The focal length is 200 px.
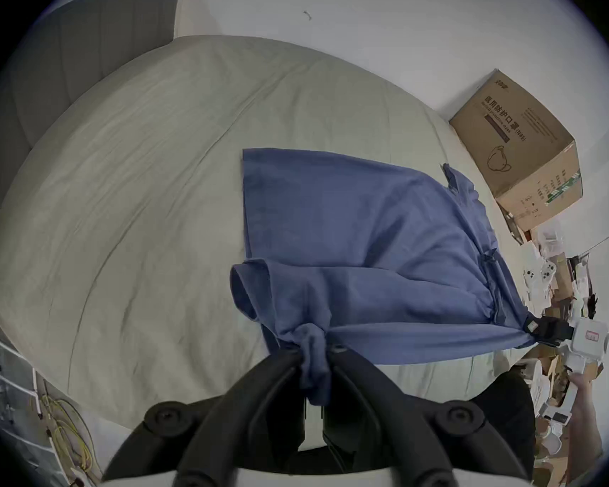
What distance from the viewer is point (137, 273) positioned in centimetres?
14.3

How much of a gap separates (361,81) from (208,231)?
72.4cm

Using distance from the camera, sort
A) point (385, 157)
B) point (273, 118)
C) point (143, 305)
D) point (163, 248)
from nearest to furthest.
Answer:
point (143, 305)
point (163, 248)
point (273, 118)
point (385, 157)

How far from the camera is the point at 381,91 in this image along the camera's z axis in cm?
55.5

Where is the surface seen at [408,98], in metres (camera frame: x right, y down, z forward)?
(0.454, -0.662, 0.676)

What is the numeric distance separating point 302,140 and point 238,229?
0.569ft

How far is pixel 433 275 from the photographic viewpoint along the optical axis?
0.779 ft

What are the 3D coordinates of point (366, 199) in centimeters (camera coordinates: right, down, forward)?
(8.3, -5.9, 25.8)

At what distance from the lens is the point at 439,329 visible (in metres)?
0.170

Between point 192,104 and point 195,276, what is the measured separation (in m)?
0.290

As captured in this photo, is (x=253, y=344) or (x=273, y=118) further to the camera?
(x=273, y=118)

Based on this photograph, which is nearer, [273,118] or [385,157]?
[273,118]

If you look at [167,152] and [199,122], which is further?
[199,122]

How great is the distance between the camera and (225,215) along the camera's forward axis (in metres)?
0.193

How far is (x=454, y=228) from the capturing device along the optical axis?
0.960ft

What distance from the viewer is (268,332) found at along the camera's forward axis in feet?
0.529

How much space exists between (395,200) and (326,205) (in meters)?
0.116

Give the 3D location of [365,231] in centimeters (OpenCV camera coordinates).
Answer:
(7.4, -1.5, 23.7)

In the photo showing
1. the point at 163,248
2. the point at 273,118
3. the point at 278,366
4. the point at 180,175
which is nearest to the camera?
the point at 278,366

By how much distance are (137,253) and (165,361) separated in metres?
0.100

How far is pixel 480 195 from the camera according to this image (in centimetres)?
48.4

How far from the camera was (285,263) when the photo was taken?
7.44 inches

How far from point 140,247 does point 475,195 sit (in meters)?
0.695
